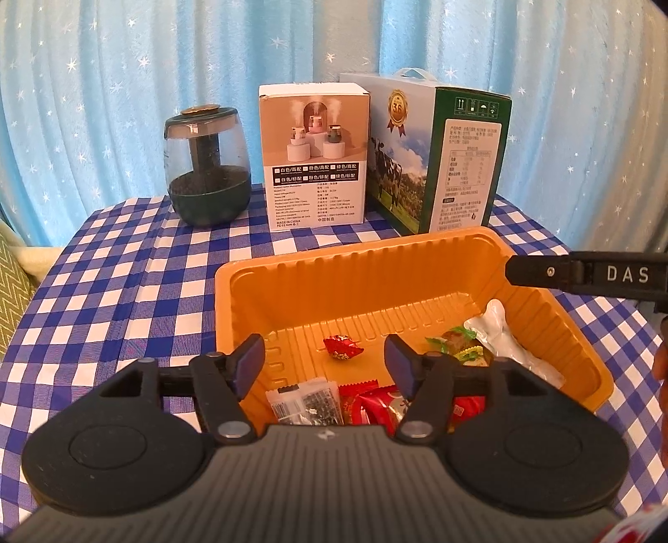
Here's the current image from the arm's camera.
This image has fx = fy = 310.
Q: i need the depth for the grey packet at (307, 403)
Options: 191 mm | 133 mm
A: 191 mm
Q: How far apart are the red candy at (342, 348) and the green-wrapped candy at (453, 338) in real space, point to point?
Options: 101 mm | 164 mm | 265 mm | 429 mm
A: 101 mm
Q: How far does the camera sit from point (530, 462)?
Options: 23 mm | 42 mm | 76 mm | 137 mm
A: 42 mm
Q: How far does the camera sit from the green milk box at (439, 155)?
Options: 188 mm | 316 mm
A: 316 mm
